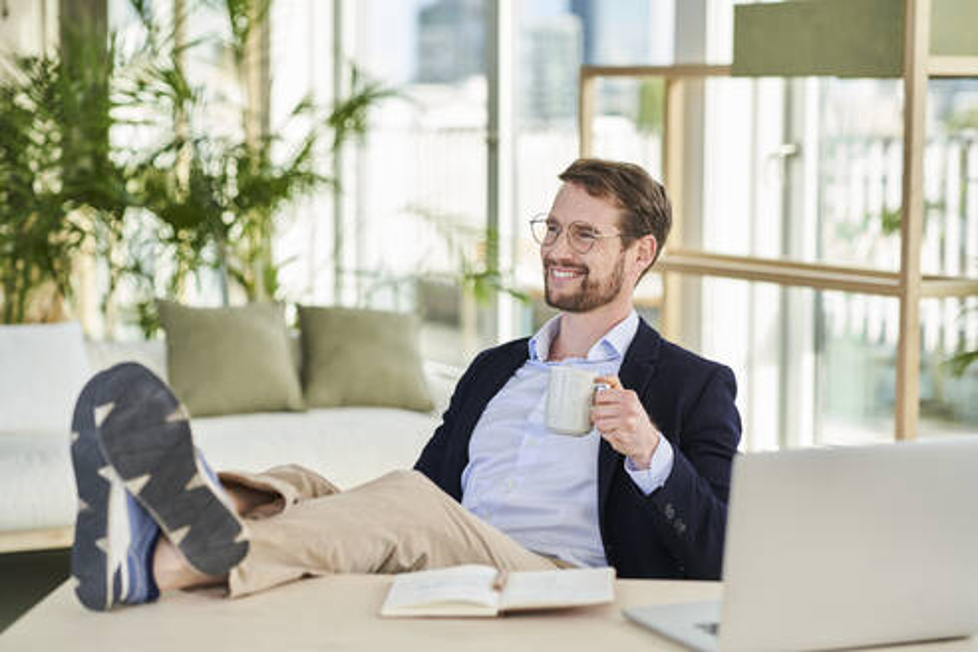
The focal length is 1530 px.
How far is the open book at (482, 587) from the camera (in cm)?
184.0
